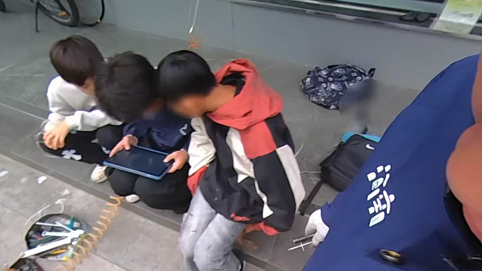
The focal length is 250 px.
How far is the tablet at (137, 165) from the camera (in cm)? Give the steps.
Edges: (109, 157), (167, 173)
True span ~ 26.1 cm
Span in the image = sqrt((167 - 109)**2 + (173 - 157)**2) = 60 px
Depth = focal length * true span / span in the image = 250 * 26.1 / 60 = 108.8 cm
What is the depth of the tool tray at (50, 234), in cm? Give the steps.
Edges: (25, 233), (85, 233)
True span ~ 33.4 cm
Span in the image = 85 - 25 = 60 px
Depth = focal length * true span / span in the image = 250 * 33.4 / 60 = 139.2 cm
